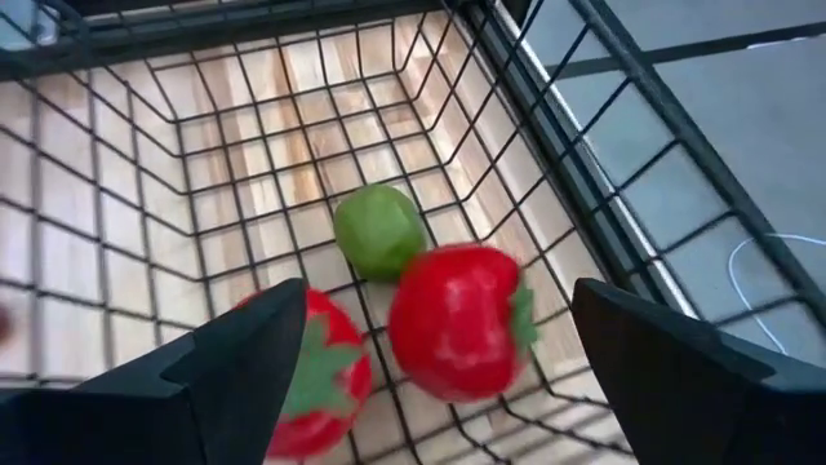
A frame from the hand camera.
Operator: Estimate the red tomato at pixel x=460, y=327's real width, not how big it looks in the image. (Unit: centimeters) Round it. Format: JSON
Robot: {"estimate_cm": 6}
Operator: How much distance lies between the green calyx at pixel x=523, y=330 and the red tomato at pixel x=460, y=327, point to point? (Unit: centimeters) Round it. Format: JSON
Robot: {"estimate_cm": 3}
